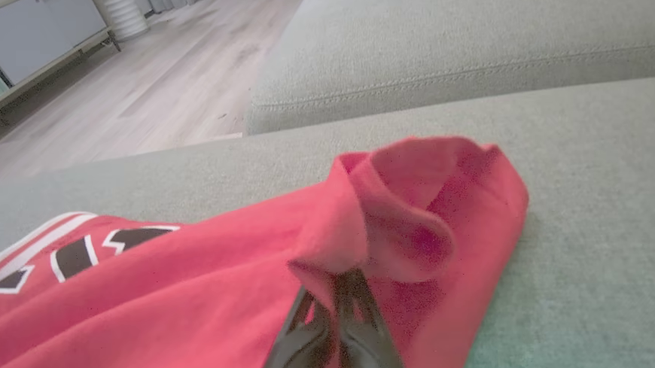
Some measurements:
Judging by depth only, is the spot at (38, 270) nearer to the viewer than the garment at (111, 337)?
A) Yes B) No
B)
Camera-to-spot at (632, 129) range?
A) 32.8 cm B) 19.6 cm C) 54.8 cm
B)
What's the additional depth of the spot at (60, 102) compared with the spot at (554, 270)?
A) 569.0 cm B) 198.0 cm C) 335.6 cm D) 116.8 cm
B)
